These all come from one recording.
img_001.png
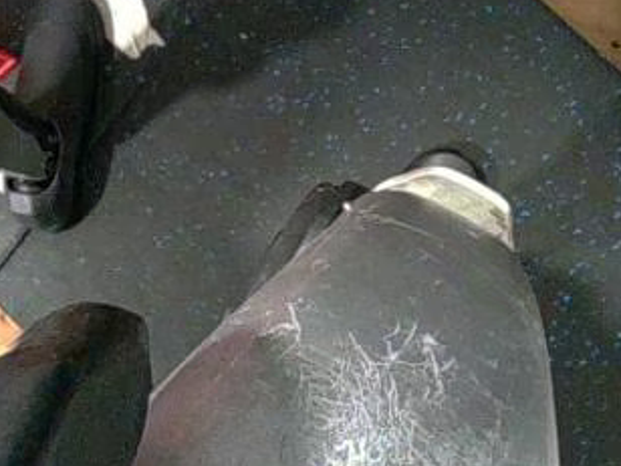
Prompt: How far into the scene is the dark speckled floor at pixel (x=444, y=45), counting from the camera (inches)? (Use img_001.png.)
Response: Approximately 23.7 in.

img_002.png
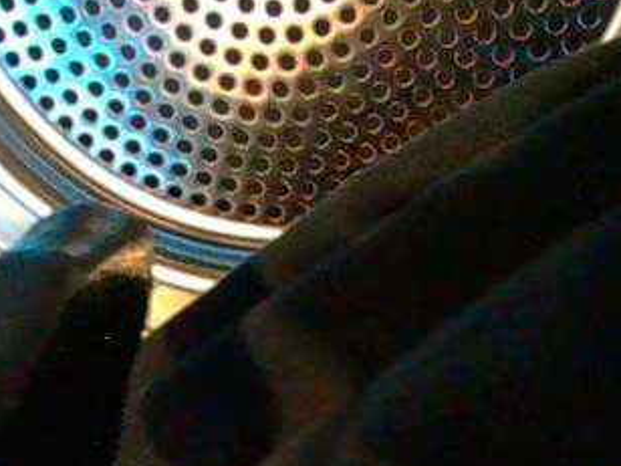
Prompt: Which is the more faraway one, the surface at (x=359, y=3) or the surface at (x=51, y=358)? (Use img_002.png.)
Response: The surface at (x=359, y=3).

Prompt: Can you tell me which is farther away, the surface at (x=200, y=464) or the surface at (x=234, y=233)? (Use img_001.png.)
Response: The surface at (x=234, y=233).

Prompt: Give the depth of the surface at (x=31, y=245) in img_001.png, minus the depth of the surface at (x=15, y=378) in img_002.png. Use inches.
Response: 24.9 in.

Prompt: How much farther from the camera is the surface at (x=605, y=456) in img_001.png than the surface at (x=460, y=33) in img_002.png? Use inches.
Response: 10.0 in.

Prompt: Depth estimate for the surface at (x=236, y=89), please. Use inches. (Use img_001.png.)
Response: Approximately 25.0 in.

